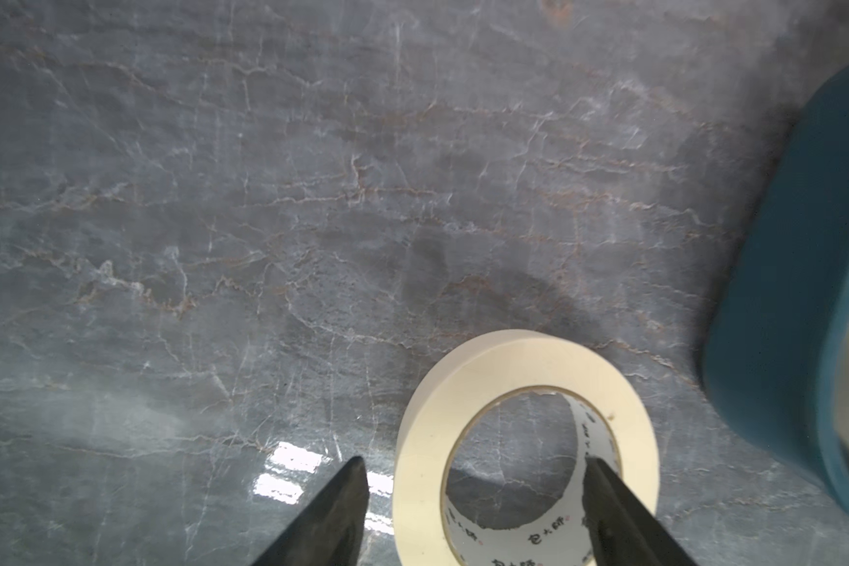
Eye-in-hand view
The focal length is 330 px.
Prompt: Say someone nudges the dark teal storage box near x=788, y=304 straight toward the middle of the picture. Would it slide right or left?
[1] right
[2] left
Response: [2]

Prompt: If an object sitting exactly at the photo's centre swapped places with the dark teal storage box near x=788, y=304, which way would that object move, left or right?
[1] right
[2] left
Response: [1]

